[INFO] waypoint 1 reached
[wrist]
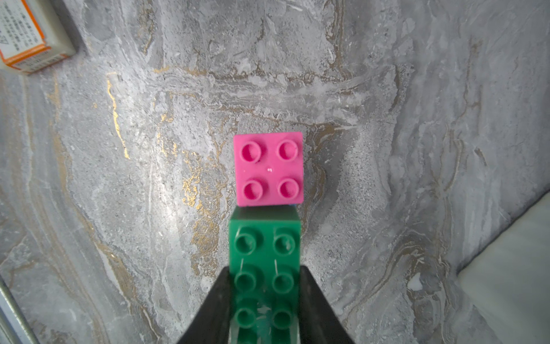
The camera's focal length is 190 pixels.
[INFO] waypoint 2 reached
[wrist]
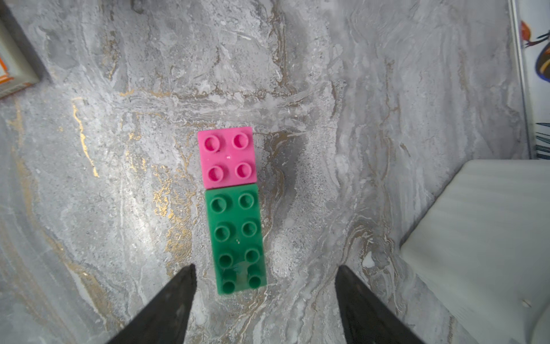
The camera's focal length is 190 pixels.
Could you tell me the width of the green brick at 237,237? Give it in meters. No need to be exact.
About 0.03 m.
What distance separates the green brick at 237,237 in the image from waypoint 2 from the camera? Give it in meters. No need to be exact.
The depth is 0.12 m.
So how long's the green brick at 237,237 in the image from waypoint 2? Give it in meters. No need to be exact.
Roughly 0.06 m at its longest.
